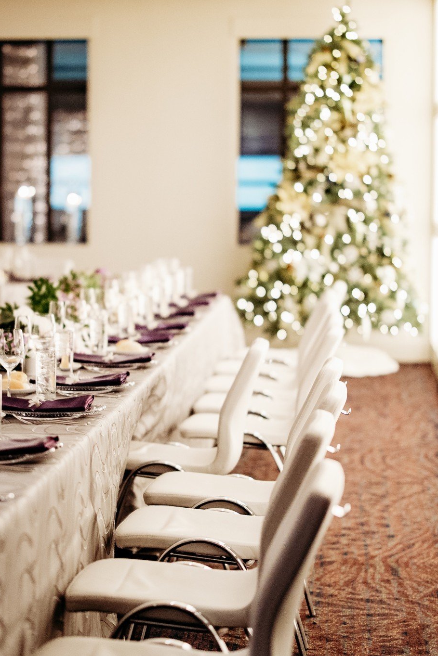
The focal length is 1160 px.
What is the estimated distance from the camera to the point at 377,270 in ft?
33.6

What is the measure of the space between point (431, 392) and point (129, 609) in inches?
278

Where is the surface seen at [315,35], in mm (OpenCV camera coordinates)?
(931, -2833, 11293)

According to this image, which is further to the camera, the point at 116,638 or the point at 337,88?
the point at 337,88

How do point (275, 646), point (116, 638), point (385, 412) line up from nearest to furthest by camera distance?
point (275, 646)
point (116, 638)
point (385, 412)

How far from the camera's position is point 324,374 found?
3.36 m

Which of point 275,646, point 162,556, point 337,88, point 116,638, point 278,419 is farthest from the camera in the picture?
point 337,88

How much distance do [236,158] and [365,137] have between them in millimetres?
1594

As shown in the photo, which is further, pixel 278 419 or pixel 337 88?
pixel 337 88

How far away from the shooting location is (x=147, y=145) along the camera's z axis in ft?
37.6

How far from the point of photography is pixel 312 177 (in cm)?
1032

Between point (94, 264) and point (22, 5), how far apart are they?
2.67 m

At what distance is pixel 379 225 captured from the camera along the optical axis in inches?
407

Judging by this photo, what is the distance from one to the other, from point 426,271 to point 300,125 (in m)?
2.10

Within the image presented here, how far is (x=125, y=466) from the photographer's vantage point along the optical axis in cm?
405

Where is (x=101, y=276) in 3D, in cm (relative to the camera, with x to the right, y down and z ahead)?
(-66, -29, 652)

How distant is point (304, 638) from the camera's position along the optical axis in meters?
3.80

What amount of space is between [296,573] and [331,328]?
249 cm

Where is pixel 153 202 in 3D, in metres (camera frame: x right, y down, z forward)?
(-0.65, -1.25, 11.51)

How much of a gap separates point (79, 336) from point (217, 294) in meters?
3.10

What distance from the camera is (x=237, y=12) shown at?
11281mm

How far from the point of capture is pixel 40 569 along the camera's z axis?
2.63m

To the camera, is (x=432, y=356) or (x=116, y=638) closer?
(x=116, y=638)
